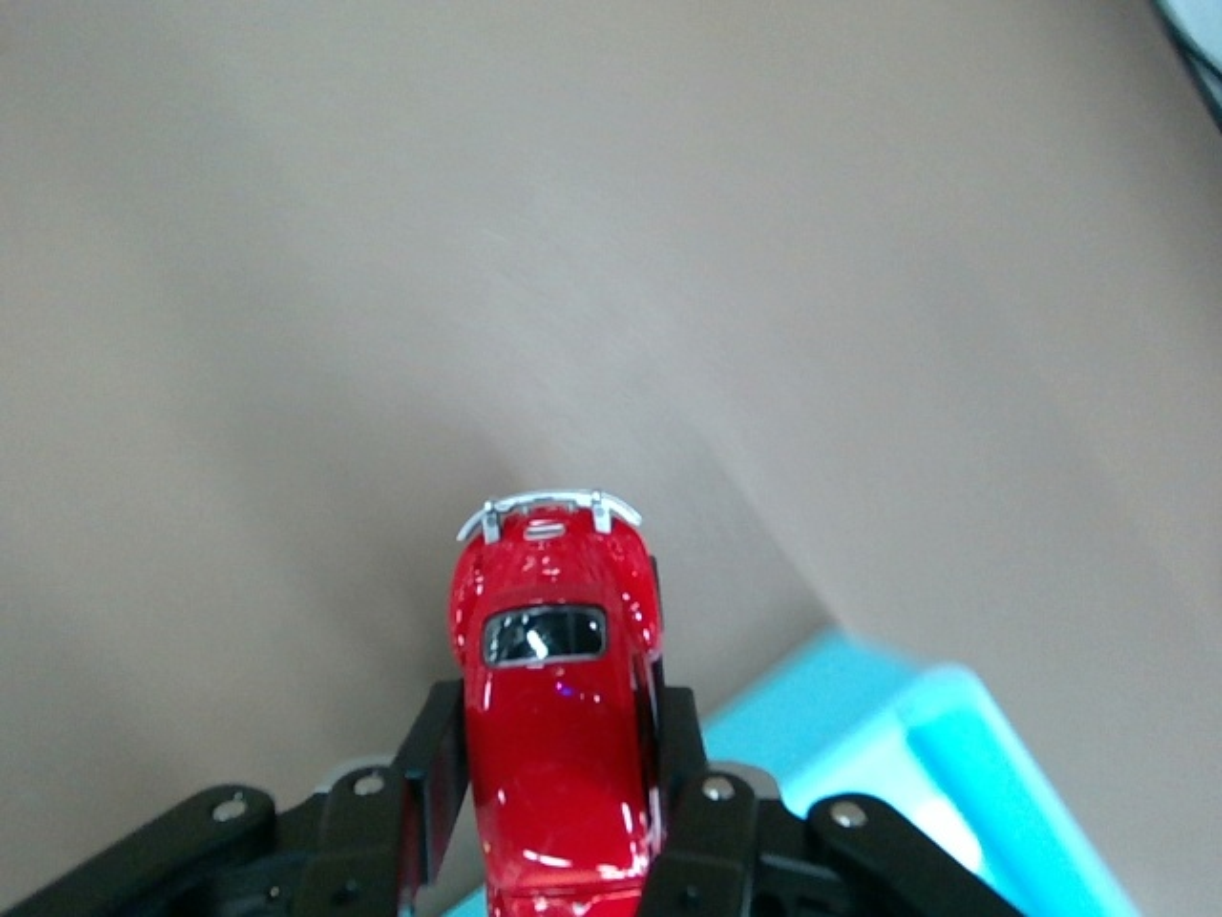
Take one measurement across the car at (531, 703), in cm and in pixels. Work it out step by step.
Real span ≈ 3.8 cm
Edges: (464, 703), (657, 703)
Span in pixels = 657 - 464 = 193 px
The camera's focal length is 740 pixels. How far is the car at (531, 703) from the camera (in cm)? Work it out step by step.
Depth = focal length · real span / span in pixels = 740 · 3.8 / 193 = 14.6 cm
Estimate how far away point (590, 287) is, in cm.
33.4
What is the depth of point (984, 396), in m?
0.353
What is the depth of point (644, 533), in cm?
34.0
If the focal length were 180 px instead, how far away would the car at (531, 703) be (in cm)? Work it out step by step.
Depth = focal length · real span / span in pixels = 180 · 3.8 / 193 = 3.5 cm
